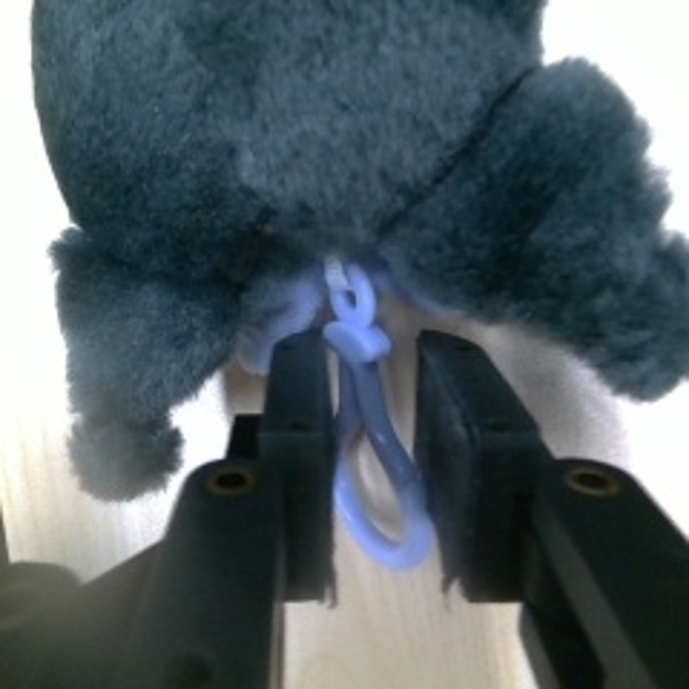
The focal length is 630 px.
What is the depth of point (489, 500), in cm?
7.3
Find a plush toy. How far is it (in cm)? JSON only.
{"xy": [314, 159], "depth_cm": 7.3}
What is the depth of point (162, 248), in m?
0.09
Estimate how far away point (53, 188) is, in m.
0.13
